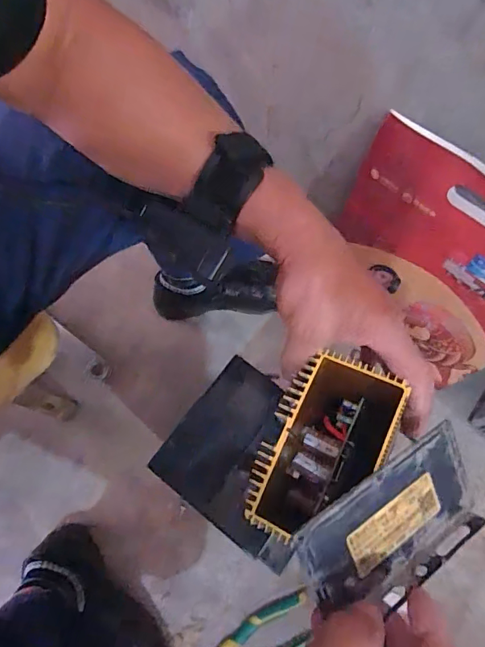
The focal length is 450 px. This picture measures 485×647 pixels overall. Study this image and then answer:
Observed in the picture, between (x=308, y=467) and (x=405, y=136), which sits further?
(x=405, y=136)

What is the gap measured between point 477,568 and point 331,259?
60.5cm

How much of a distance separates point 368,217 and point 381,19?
0.726 ft

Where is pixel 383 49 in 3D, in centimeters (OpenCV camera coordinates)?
(12.2, -23.7, 37.1)

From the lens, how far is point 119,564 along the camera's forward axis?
2.255ft

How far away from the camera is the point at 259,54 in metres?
0.435

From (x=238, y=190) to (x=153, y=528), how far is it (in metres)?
0.587

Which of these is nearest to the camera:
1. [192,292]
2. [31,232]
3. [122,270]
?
[31,232]

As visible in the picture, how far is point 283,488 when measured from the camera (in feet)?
1.126

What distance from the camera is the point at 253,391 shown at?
0.493m

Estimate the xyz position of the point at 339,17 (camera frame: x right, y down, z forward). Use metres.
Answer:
(0.083, -0.263, 0.368)

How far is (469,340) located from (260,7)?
0.468 m

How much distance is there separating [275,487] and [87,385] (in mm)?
507

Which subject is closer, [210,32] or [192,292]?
[210,32]

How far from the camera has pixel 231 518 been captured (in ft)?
1.499

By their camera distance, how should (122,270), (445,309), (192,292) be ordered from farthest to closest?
1. (122,270)
2. (192,292)
3. (445,309)

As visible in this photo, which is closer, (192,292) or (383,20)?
(383,20)

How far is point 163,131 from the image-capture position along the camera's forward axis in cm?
27.8

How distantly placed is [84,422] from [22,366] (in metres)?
0.229

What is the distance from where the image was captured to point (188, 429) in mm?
489

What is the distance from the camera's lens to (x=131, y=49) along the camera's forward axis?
0.274 meters

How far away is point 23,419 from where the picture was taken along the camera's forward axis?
753mm

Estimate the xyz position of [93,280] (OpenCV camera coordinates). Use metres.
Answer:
(-0.268, -0.078, 0.801)
